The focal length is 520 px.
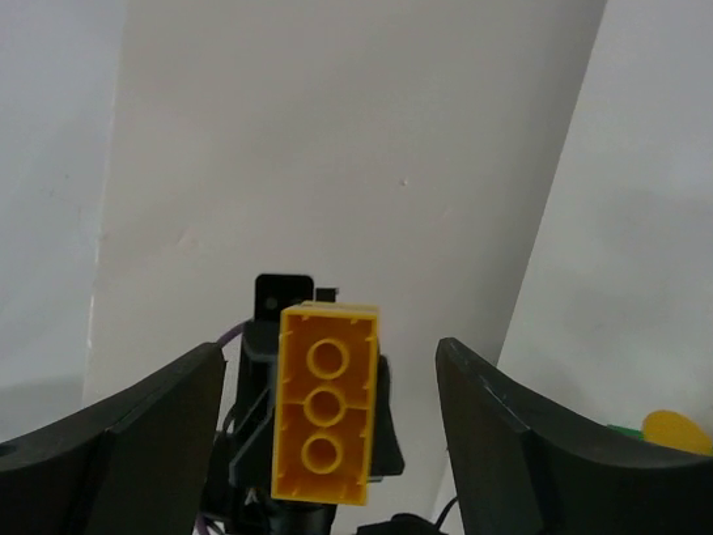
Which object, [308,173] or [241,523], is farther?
[308,173]

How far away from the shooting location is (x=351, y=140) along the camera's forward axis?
2.158 feet

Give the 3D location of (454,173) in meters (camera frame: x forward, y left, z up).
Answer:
(0.669, -0.126, 0.121)

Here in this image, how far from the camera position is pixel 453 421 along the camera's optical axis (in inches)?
4.87

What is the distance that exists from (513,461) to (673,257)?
336mm

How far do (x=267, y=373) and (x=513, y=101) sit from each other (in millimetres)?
520

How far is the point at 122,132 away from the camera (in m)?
0.650

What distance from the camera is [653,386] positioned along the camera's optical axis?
342 mm

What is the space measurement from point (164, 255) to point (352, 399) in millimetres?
584

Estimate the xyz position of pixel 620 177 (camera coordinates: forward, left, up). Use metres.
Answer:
(0.449, -0.228, 0.078)

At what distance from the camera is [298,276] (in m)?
0.361

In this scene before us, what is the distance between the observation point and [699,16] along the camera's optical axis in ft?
1.263

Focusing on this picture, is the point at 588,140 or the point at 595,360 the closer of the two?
the point at 595,360

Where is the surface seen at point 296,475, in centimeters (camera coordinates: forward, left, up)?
(16.8, 2.0, -6.9)

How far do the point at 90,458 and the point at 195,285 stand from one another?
65.1 cm

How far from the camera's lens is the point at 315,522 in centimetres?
33.8

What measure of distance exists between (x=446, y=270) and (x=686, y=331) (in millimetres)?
387

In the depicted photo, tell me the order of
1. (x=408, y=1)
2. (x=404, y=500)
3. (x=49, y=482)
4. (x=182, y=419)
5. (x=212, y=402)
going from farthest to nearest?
(x=404, y=500), (x=408, y=1), (x=212, y=402), (x=182, y=419), (x=49, y=482)

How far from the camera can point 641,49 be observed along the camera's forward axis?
460 mm

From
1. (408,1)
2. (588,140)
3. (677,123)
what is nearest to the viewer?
(677,123)

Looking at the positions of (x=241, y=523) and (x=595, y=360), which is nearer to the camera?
(x=241, y=523)

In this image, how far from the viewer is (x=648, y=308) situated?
36.7 centimetres

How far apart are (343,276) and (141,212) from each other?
27.8cm
